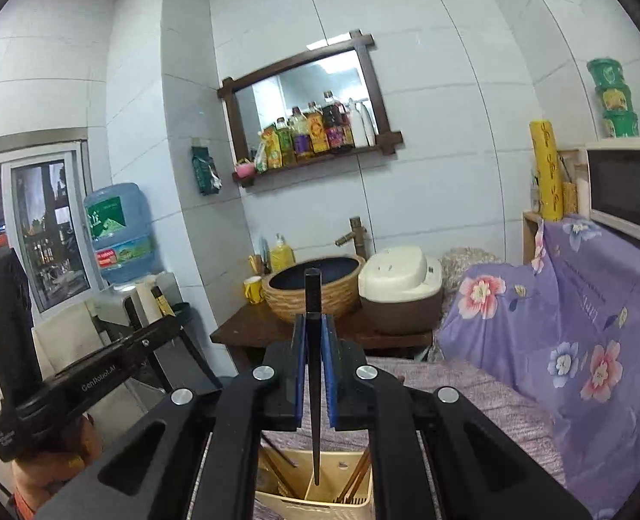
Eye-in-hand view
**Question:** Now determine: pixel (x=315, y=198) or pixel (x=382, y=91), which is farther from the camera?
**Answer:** pixel (x=315, y=198)

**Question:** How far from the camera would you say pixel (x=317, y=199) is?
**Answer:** 114.4 cm

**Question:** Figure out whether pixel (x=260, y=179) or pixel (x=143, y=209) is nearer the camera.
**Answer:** pixel (x=143, y=209)

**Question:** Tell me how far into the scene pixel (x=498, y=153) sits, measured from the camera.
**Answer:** 84.8 cm

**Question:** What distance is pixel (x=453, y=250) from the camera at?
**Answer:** 97.4 cm

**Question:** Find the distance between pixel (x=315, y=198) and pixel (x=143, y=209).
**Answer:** 76.4 cm

